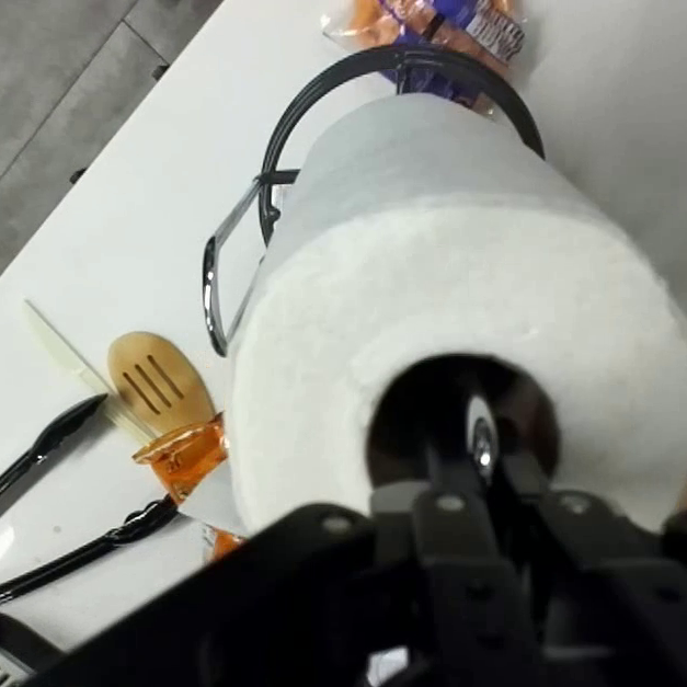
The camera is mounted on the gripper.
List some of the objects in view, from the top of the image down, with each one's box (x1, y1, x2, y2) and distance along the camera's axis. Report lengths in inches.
1. wooden slotted spoon: [107, 332, 215, 435]; 23.3 in
2. orange plastic wrapper: [133, 413, 227, 504]; 21.4 in

